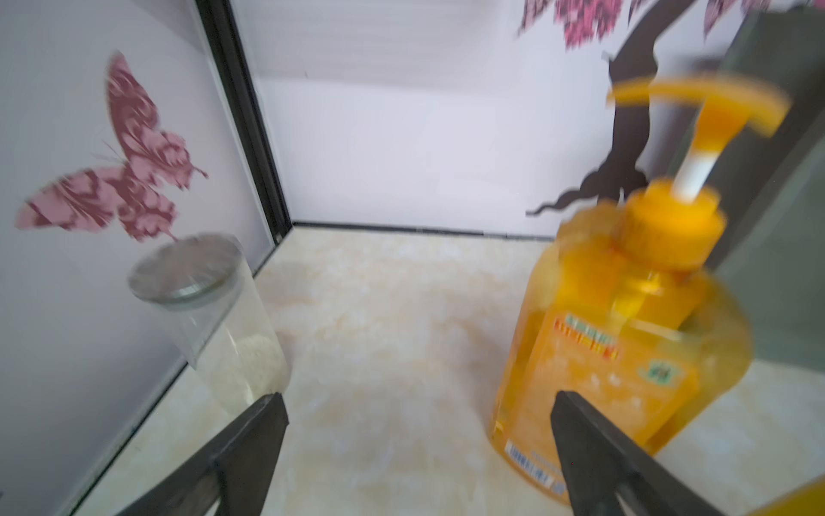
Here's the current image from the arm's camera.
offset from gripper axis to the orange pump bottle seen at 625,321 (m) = right 0.093 / up 0.003
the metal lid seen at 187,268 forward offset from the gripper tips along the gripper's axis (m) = 0.109
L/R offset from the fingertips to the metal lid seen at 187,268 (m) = left 0.157
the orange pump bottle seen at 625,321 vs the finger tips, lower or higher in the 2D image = higher
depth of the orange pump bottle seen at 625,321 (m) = 0.127
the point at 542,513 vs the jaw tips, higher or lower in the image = lower
